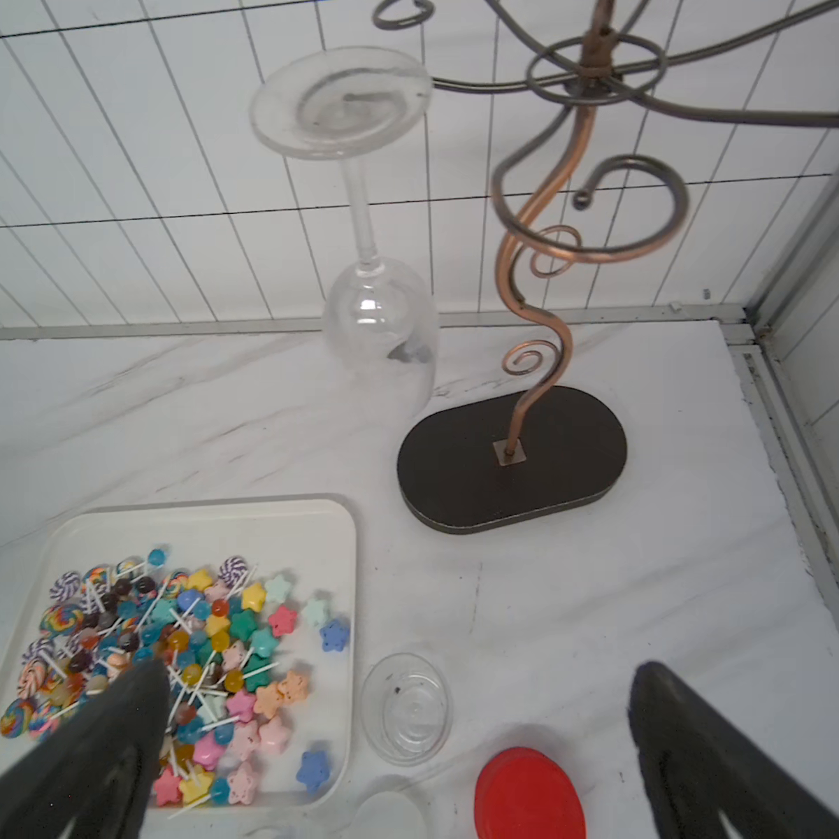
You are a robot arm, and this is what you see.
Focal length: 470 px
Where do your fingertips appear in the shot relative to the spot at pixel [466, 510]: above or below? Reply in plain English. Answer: In the shot, the fingertips are below the spot at pixel [466, 510].
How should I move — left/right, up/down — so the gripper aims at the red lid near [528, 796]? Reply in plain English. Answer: Pointing the fingers straight at the red lid near [528, 796] calls for a shift of 8.6 cm to the right and 25.7 cm down.
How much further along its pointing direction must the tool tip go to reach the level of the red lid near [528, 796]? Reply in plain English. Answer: Along the gripper's pointing direction, the red lid near [528, 796] lies ahead of the fingertips by 11.1 cm.
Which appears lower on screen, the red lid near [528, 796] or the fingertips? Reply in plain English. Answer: In the image, the red lid near [528, 796] appears lower than the fingertips.
